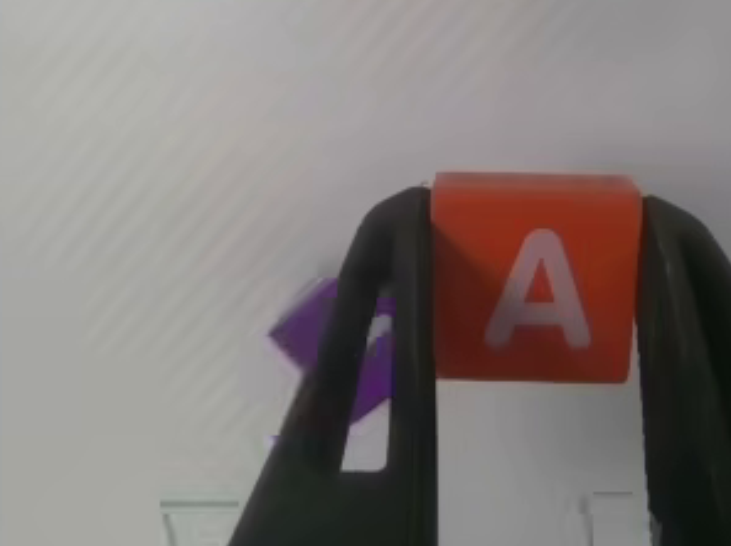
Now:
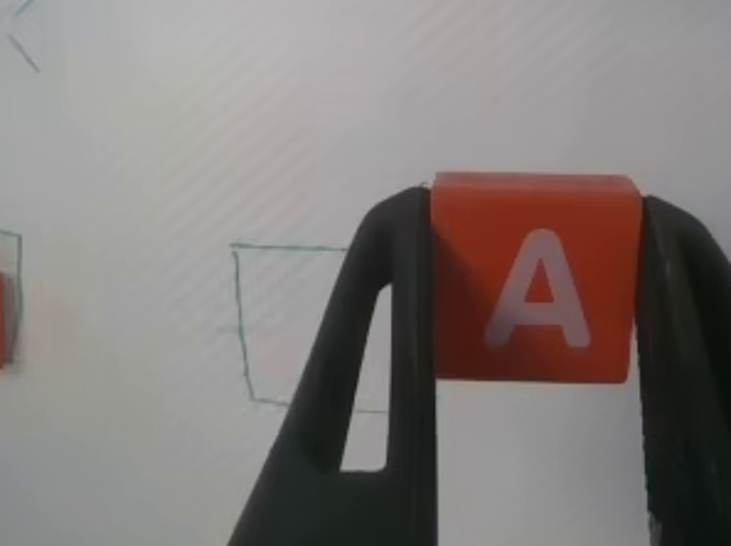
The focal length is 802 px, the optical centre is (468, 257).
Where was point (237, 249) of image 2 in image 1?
out of view
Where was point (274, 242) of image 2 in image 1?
out of view
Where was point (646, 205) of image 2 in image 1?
on the gripper
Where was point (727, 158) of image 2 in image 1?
[186, 340]
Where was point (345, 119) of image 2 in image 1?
out of view
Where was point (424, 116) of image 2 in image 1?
out of view
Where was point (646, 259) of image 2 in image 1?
on the gripper
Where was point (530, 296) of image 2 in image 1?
moved
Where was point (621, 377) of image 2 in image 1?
on the gripper
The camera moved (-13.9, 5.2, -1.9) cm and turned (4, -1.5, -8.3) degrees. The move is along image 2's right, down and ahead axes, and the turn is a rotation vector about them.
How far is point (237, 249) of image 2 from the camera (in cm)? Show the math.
Match in image 1: out of view, so can't triangulate
Depth: about 23.2 cm
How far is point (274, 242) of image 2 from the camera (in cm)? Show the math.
Match in image 1: out of view, so can't triangulate
Depth: about 23.1 cm
